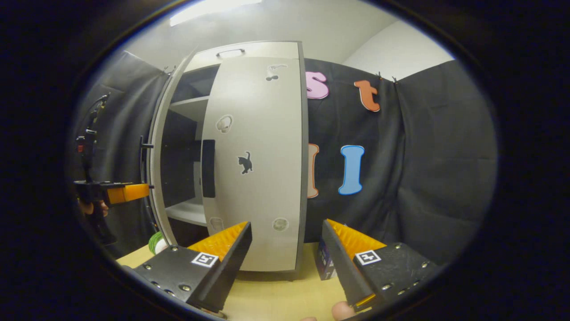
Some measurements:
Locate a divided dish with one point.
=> No divided dish in view.
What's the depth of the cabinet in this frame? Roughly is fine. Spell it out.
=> Thirty-four centimetres.
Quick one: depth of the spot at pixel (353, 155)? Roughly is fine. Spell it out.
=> Sixty-seven centimetres.
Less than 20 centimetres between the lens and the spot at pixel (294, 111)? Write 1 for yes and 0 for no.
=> 0
